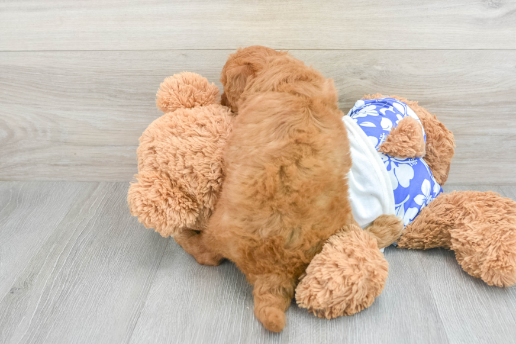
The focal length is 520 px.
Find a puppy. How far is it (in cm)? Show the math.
Location: (276, 176)
Edges: (267, 328), (286, 53)
Span in the image = √((286 - 267)² + (328 - 53)²) = 276 px
Actual span ≈ 28.0 cm
Distance = focal length · actual span / span in the image = 520 · 28.0 / 276 = 52.8 cm
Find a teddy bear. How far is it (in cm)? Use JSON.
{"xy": [376, 216], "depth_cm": 60.3}
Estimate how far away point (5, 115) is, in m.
0.783
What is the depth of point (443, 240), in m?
0.637
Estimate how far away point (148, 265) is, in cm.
63.8
